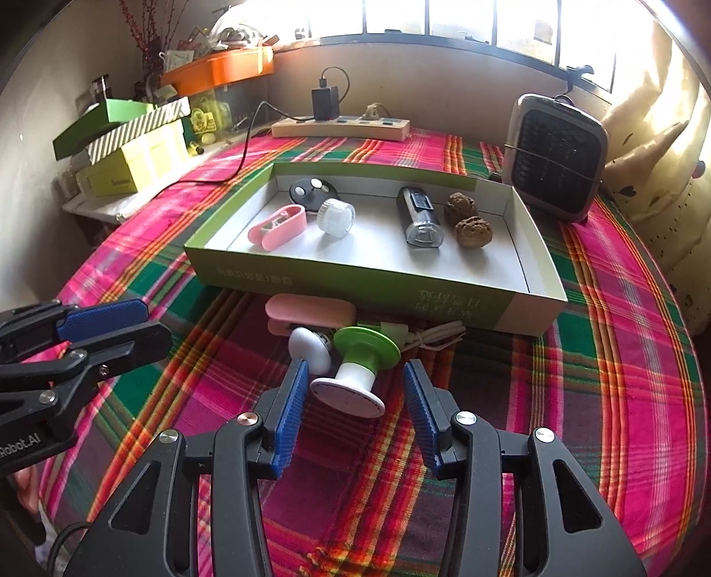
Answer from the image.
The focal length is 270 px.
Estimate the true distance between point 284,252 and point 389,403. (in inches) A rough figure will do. It's about 5 in.
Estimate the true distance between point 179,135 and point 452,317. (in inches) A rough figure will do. It's about 23 in.
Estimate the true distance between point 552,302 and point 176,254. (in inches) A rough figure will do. It's about 11 in.
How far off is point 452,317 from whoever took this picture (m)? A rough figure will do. Approximately 0.15 m.
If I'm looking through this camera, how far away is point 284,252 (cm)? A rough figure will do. Roughly 20 cm.
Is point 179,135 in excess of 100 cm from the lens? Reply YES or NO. NO
